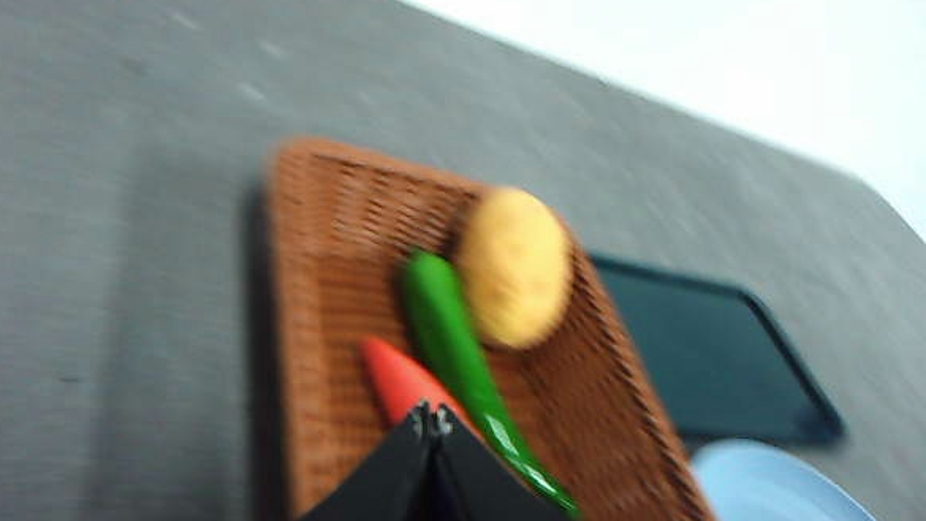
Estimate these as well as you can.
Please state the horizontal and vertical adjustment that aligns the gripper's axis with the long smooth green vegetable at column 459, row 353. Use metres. You'd move 0.014 metres to the right and 0.083 metres down.
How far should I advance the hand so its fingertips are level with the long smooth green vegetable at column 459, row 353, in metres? Approx. 0.200 metres.
